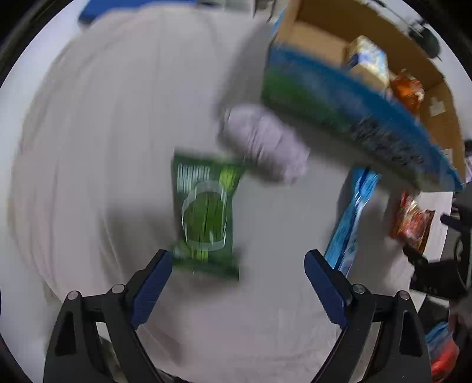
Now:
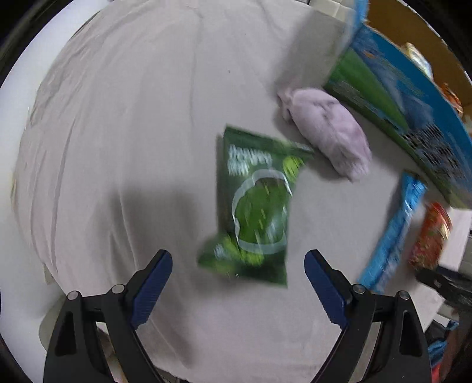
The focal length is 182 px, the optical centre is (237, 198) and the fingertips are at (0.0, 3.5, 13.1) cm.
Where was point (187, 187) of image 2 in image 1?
[152, 202]
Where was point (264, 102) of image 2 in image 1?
[209, 122]
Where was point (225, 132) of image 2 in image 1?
[174, 156]
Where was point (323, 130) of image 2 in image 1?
[254, 143]
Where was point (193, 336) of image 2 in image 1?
[179, 334]
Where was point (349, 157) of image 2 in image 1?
[277, 163]
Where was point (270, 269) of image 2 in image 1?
[217, 263]
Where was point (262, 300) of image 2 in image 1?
[226, 295]
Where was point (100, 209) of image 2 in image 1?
[88, 228]
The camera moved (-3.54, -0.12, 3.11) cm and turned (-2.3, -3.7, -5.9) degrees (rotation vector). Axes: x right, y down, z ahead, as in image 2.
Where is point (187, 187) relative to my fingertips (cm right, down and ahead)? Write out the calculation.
Same point in image 1: (152, 202)
Lens distortion: too large to triangulate
Estimated depth ~ 15.3 cm
Right of the camera ~ -4.4 cm
Down from the camera ~ -1.0 cm
Offset = (right, down, depth) - fingertips = (-4.4, -1.0, 15.3) - (0.0, 3.5, 13.1) = (-4.4, -4.5, 2.2) cm
If I closed now, would that point be between the fingertips? no
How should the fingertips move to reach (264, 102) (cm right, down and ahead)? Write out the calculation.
Same point in image 1: (209, 122)
Lens distortion: too large to triangulate
Estimated depth ~ 15.1 cm
Right of the camera ~ 2.5 cm
Down from the camera ~ -9.0 cm
Offset = (right, down, depth) - fingertips = (2.5, -9.0, 15.1) - (0.0, 3.5, 13.1) = (2.5, -12.5, 2.0) cm
If I closed now, would that point be between the fingertips? no
